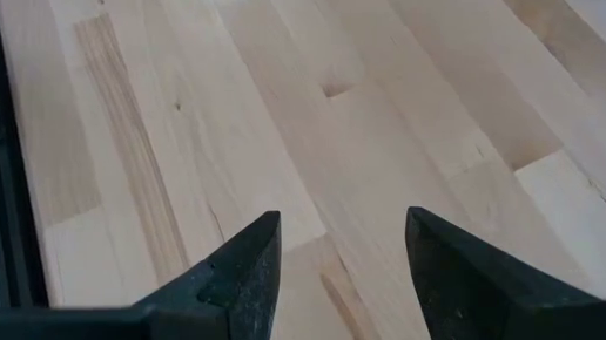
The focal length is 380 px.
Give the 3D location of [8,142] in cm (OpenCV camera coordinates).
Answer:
(-23.0, -2.2, 29.8)

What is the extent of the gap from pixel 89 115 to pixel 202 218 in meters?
0.133

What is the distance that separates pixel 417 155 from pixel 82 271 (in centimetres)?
25.0

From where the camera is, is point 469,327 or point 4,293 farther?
point 4,293

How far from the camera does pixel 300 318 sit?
24.5 centimetres

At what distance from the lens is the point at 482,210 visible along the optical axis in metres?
0.265

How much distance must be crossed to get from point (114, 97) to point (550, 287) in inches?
12.90

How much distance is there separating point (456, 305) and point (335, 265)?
183 mm

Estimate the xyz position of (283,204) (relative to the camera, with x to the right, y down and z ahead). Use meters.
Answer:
(-0.014, 0.025, 0.273)

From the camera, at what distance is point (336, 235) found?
26.4cm

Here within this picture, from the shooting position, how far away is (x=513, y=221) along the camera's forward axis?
26.2cm

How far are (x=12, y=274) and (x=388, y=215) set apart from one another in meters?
0.260

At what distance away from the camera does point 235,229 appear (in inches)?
10.56

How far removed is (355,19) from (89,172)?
0.826 feet

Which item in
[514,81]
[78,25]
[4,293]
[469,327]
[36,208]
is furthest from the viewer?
[78,25]

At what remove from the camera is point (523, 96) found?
29.8 centimetres

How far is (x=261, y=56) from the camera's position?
322 mm

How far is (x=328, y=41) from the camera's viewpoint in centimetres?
32.5

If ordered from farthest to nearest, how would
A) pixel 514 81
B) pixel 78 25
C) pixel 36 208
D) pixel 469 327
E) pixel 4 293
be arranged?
pixel 78 25 → pixel 514 81 → pixel 36 208 → pixel 4 293 → pixel 469 327

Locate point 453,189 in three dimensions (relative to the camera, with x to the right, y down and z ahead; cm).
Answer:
(10.9, 1.4, 27.2)

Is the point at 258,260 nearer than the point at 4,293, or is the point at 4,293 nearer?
the point at 258,260

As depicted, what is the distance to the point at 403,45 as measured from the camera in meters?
0.320
